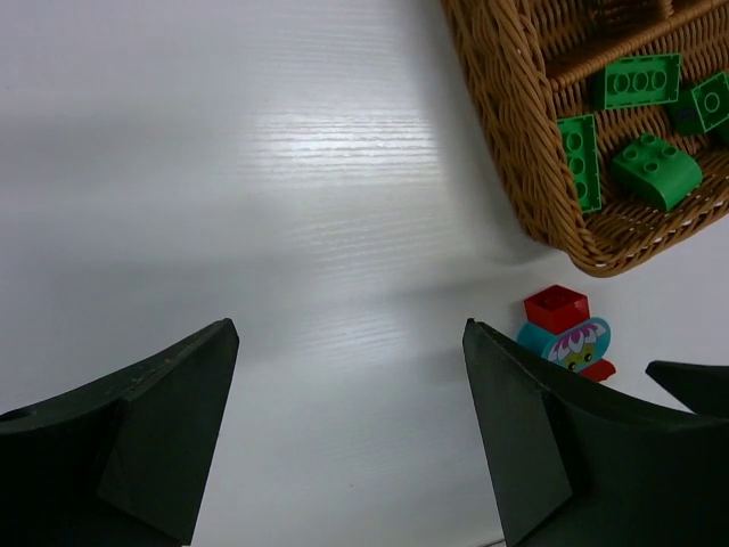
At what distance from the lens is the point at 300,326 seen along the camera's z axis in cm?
28.5

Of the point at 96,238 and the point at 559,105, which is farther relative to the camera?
the point at 559,105

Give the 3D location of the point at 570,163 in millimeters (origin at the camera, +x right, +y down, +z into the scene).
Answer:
(133, -73, 293)

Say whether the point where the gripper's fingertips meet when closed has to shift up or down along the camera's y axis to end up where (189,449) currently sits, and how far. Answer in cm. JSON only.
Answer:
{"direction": "down", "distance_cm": 2.6}

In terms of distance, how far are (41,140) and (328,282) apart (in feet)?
0.547

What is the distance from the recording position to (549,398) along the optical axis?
0.082 meters

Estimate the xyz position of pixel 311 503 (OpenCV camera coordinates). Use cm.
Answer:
(-4.1, 16.5, 32.0)

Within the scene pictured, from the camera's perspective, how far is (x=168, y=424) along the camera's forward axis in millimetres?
99

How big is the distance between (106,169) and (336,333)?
16.1cm

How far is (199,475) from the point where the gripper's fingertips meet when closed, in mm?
61

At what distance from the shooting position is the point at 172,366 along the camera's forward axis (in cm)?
10.3

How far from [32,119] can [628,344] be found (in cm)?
44.6

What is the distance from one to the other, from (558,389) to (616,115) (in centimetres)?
29.9

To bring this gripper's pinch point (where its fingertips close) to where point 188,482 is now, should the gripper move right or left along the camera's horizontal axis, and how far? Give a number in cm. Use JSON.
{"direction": "left", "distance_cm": 3.8}

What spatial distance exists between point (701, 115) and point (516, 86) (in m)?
0.168

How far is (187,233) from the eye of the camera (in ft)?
0.819

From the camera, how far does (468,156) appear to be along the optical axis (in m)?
0.294

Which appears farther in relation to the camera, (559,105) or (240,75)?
(559,105)

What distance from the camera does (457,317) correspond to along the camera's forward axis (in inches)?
12.64

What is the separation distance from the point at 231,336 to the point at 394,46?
0.201 metres

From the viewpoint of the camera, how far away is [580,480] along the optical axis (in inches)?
2.78

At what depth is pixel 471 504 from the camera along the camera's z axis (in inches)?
14.60

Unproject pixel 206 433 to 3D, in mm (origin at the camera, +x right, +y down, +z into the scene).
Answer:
(-45, 44, 123)

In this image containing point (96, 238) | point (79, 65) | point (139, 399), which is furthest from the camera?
point (96, 238)

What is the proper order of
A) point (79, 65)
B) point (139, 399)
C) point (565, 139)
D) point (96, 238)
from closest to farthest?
point (139, 399) → point (79, 65) → point (96, 238) → point (565, 139)

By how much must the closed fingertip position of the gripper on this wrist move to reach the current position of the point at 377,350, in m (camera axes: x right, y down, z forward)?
(0.013, 0.034, 0.158)

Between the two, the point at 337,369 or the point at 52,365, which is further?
the point at 337,369
